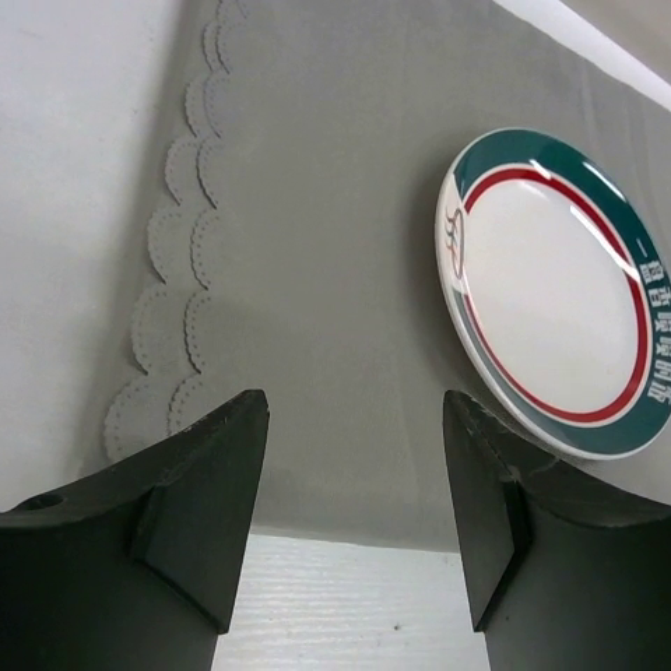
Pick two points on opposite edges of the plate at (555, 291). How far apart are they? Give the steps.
Actual span ≈ 19.6 cm
Edge pixels: (483, 136), (634, 453)
Span in the image = √((634 − 483)² + (453 − 136)²) = 351 px
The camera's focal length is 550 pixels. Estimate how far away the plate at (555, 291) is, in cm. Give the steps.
Distance from the camera = focal length × actual span ÷ span in the image = 550 × 19.6 ÷ 351 = 30.7 cm
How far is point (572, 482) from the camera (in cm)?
8.4
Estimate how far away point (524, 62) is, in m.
0.377
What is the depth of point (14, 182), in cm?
20.1
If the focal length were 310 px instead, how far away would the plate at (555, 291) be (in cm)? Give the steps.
Distance from the camera = focal length × actual span ÷ span in the image = 310 × 19.6 ÷ 351 = 17.3 cm
